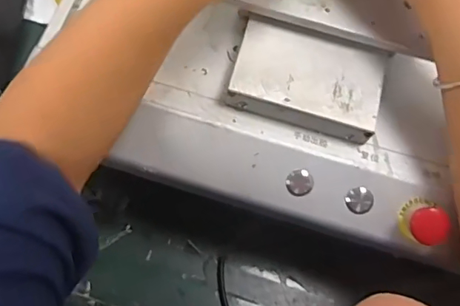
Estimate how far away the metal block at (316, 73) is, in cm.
40.5
